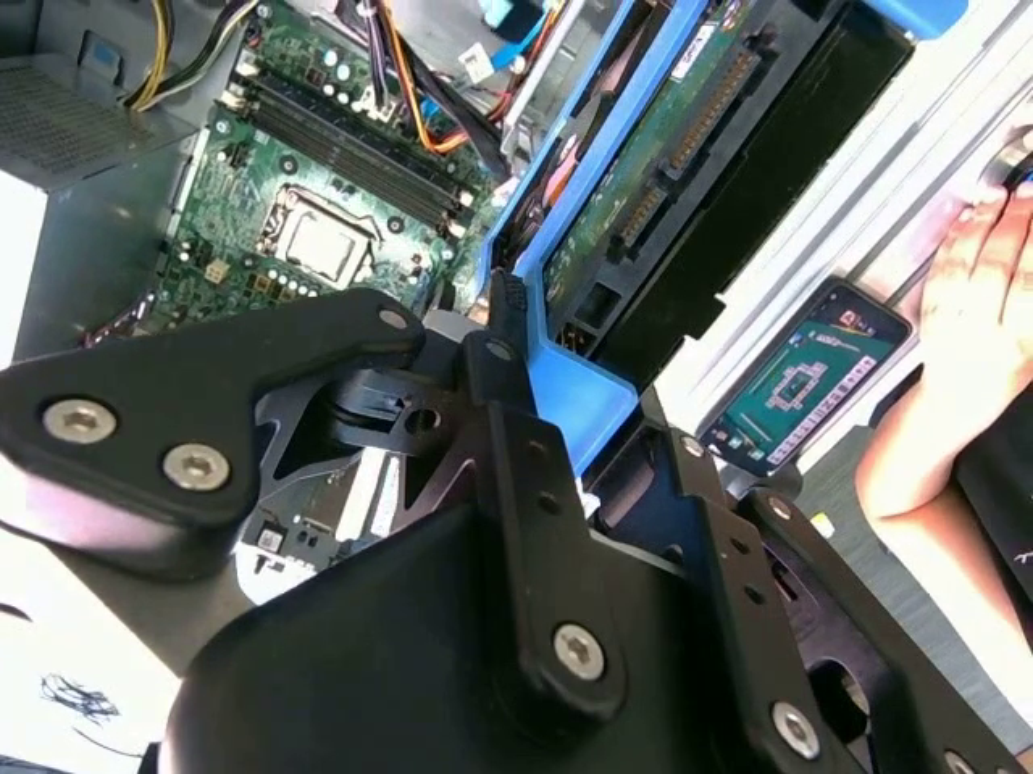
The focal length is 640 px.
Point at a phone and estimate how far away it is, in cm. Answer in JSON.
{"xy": [836, 342], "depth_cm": 46.8}
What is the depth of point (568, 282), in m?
0.137
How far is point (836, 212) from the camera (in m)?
0.431
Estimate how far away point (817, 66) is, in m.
0.101
